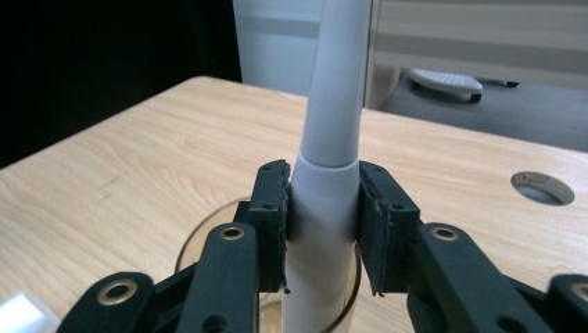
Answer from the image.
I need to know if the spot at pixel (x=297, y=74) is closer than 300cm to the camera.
Yes.
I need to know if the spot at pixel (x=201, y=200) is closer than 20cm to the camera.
No.
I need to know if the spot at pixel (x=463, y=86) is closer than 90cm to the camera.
No.
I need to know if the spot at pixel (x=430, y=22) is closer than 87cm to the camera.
No.
